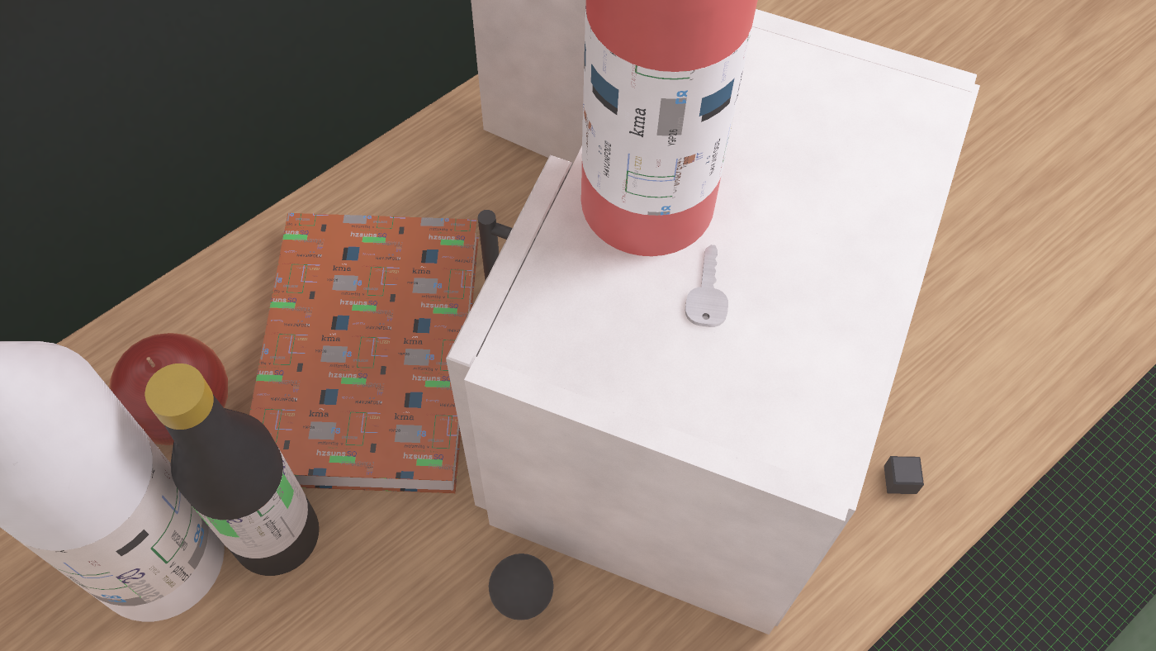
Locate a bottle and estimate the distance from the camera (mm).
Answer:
[233, 474], 634 mm

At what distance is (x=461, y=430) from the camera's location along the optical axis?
67.2 cm

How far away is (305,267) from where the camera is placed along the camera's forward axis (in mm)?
855

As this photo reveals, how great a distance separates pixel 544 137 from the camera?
2.997 feet

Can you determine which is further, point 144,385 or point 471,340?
point 144,385

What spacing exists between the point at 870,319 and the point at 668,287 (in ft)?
0.359

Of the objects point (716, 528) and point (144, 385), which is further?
point (144, 385)

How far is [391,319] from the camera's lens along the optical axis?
83.4 cm

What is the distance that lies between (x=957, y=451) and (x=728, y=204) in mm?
304

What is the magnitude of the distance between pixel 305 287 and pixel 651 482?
0.362m

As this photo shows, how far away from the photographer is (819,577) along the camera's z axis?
30.33 inches

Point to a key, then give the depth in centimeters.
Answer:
(707, 296), 60.7 centimeters

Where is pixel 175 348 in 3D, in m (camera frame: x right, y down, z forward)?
(-0.275, 0.016, 0.771)

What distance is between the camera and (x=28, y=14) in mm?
948

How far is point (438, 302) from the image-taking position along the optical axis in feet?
2.760

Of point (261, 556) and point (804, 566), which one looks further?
point (261, 556)

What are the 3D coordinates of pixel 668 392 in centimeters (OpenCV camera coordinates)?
(4.7, 3.5, 58.2)

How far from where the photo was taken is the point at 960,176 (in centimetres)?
93.4

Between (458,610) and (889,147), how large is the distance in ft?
1.333
